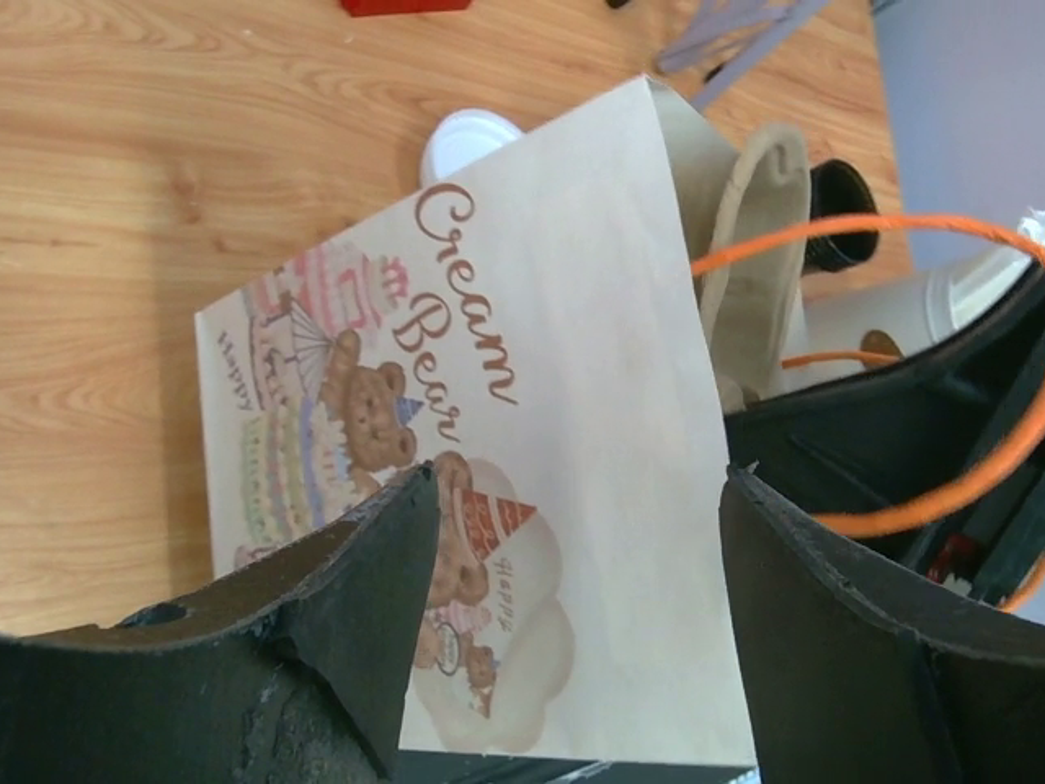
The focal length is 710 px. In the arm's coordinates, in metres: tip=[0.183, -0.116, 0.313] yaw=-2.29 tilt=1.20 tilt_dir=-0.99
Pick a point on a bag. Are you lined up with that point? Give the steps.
Bag: at (600, 427)
Spot straight below the gripper: (269, 524)
Error right in the image ≈ 0.043 m
Error up in the image ≈ 0.023 m
Image right, in the arm's axes = (cos(yaw), sin(yaw)) = (cos(-2.29), sin(-2.29)) = (-0.659, -0.752)
Image up, in the arm's axes = (-sin(yaw), cos(yaw)) = (0.752, -0.659)
Move = error right × image right + error up × image up = 0.043 × (-0.659, -0.752) + 0.023 × (0.752, -0.659) = (-0.011, -0.047) m
New position = tip + move = (0.183, -0.116) + (-0.011, -0.047) = (0.172, -0.163) m
Length of the move = √((-0.011)² + (-0.047)²) = 0.048 m
Lined up (within 0.02 m)? 0.048 ≥ 0.02, so no
